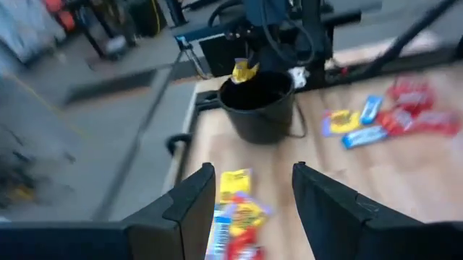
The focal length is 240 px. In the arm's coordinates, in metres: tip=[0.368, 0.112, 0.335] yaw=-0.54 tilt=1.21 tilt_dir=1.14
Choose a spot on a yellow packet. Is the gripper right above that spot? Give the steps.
Yellow packet: at (235, 180)
Going straight down, the gripper lands: below the picture
Error right in the picture ≈ -0.101 m
Error up in the picture ≈ 0.248 m
Picture right, in the arm's axes = (cos(yaw), sin(yaw)) = (cos(-0.54), sin(-0.54)) = (0.858, -0.514)
Picture up, in the arm's axes = (-sin(yaw), cos(yaw)) = (0.514, 0.858)
Move = error right * picture right + error up * picture up = -0.101 * (0.858, -0.514) + 0.248 * (0.514, 0.858) = (0.041, 0.265) m
Target = tip + move = (0.368, 0.112) + (0.041, 0.265) = (0.409, 0.377) m
Distance to move = sqrt(0.041^2 + 0.265^2) = 0.268 m
Lined up (within 0.02 m)? 0.268 >= 0.02, so no
